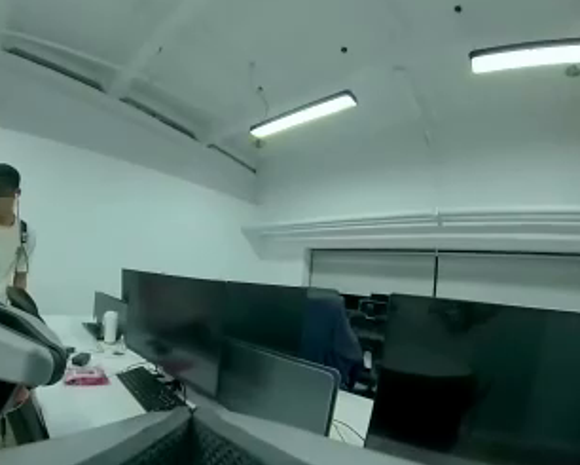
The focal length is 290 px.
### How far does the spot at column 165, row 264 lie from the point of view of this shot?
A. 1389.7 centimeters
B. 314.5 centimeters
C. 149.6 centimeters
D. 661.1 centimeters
B. 314.5 centimeters

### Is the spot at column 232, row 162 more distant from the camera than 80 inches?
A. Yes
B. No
A. Yes

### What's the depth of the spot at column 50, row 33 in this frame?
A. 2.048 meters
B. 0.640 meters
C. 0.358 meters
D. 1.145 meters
A. 2.048 meters

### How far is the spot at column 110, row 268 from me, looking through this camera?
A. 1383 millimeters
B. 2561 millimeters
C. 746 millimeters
B. 2561 millimeters

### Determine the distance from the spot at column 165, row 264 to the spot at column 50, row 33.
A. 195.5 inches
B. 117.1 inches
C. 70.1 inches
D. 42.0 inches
B. 117.1 inches

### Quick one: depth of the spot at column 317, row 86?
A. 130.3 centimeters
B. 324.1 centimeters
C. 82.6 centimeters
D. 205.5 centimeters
B. 324.1 centimeters

